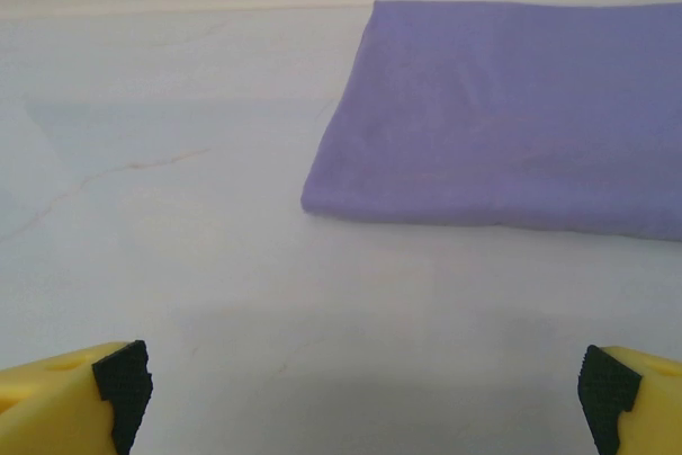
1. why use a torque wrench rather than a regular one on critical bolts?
It lets you tighten the bolt to a specified torque, so it's neither too loose nor overtightened.
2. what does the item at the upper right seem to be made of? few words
Soft fabric
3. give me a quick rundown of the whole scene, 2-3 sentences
A folded purple cloth item lies on a pale, marble-look surface at the upper right. Two yellow gripper fingers with dark pads show at the lower left and lower right corners. The rest of the surface is clear.
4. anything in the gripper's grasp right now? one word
Nothing
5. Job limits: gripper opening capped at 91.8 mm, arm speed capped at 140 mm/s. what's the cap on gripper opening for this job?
91.8 mm
6. Compute the depth of the purple tee at x=529, y=121 in camera coordinates. Tell me briefly.
251mm.
7. how far is the purple tee at x=529, y=121 off the gripper centerline, left or right? Tell me briefly.
About 95mm to the right, I think.
